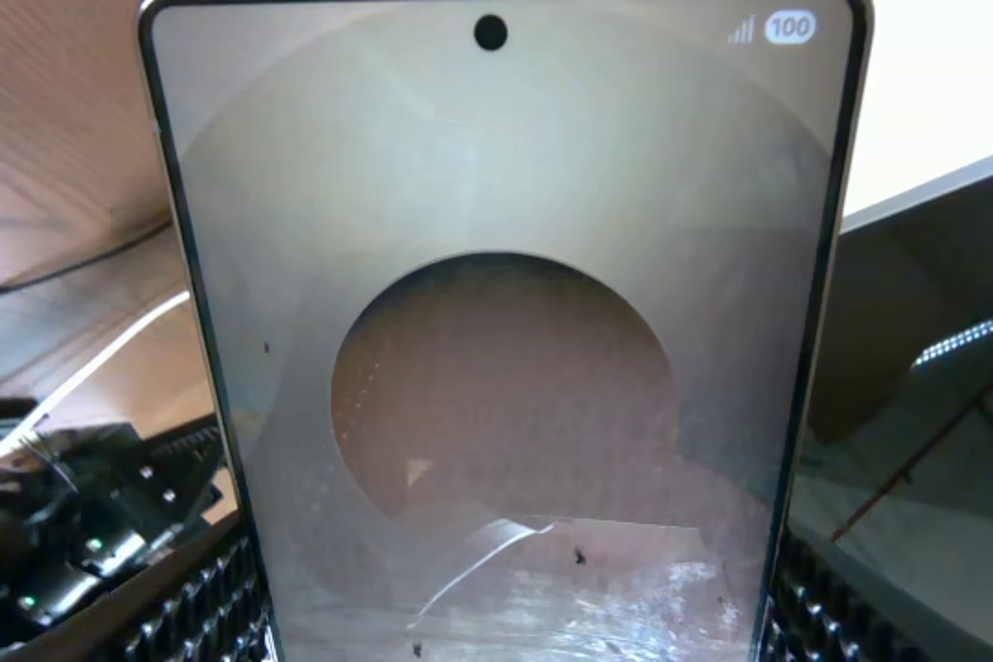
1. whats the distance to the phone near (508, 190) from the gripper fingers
Straight-line range from the fingertips to the phone near (508, 190): 55 mm.
